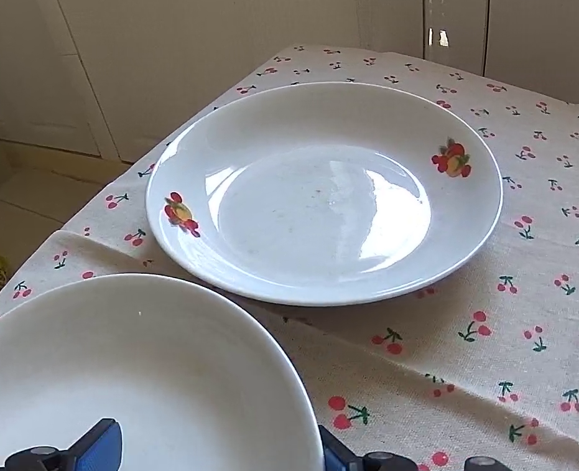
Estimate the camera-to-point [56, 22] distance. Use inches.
approx. 34.4 in
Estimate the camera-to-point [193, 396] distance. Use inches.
approx. 6.5 in
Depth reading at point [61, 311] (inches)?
approx. 6.9 in
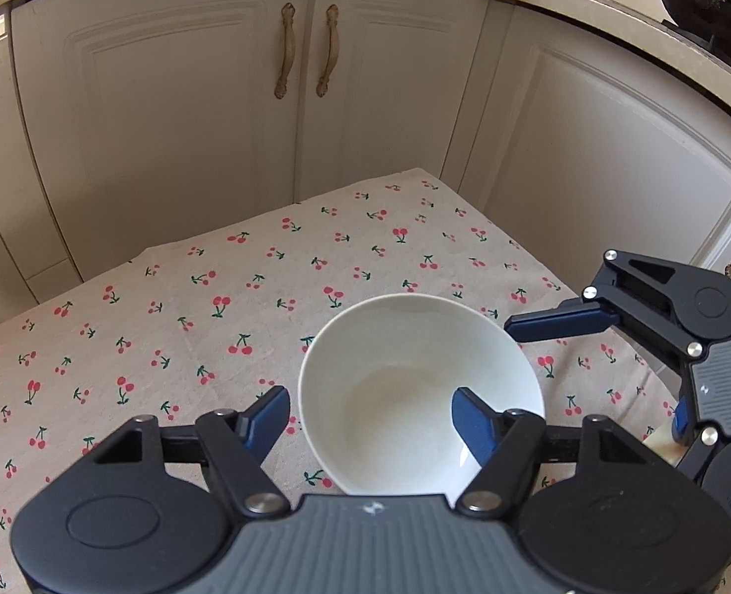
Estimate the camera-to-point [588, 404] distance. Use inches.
approx. 8.2 in
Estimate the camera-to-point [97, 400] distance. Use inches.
approx. 6.6 in
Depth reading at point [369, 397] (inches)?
approx. 6.8 in
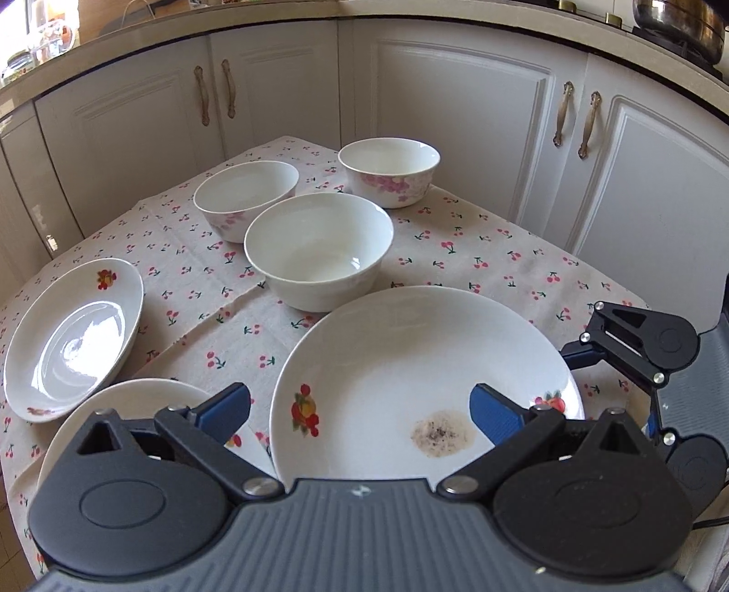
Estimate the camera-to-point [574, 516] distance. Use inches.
approx. 1.6 in
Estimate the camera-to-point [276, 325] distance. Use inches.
approx. 9.9 in
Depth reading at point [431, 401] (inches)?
approx. 8.0 in
